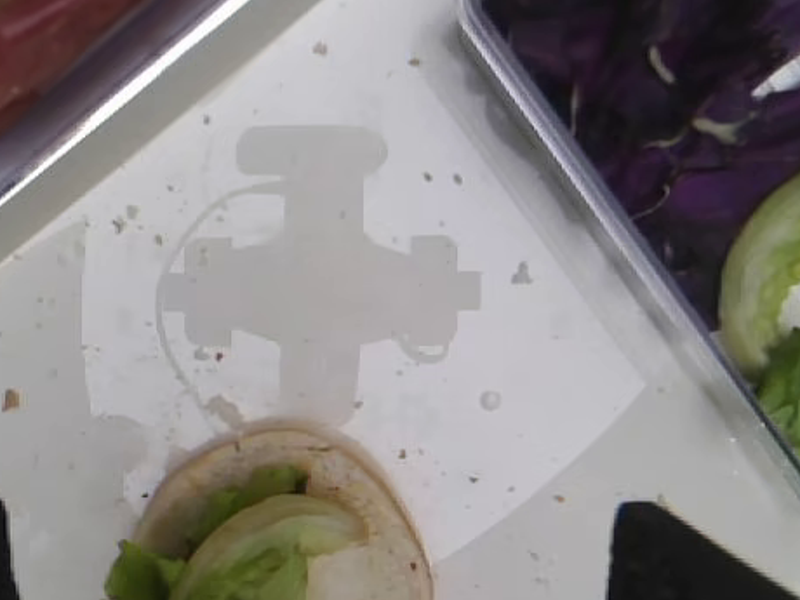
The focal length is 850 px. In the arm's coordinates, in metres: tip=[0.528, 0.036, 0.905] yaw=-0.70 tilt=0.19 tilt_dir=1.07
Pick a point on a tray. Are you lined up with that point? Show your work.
Tray: pixel (560, 153)
Where the gripper would land: (326, 359)
Offset right in the picture ≈ 0.053 m
Offset up in the picture ≈ 0.058 m
Picture right, in the arm's axes = (cos(yaw), sin(yaw)) = (cos(-0.70), sin(-0.70)) = (0.765, -0.644)
Picture up, in the arm's axes = (-sin(yaw), cos(yaw)) = (0.644, 0.765)
Move = offset right * picture right + offset up * picture up = 0.053 * (0.765, -0.644) + 0.058 * (0.644, 0.765) = (0.078, 0.010) m
Target = tip + move = (0.528, 0.036) + (0.078, 0.010) = (0.606, 0.046) m
Length of the move = sqrt(0.078^2 + 0.010^2) = 0.079 m
Lined up (within 0.02 m)? 0.079 >= 0.02, so no
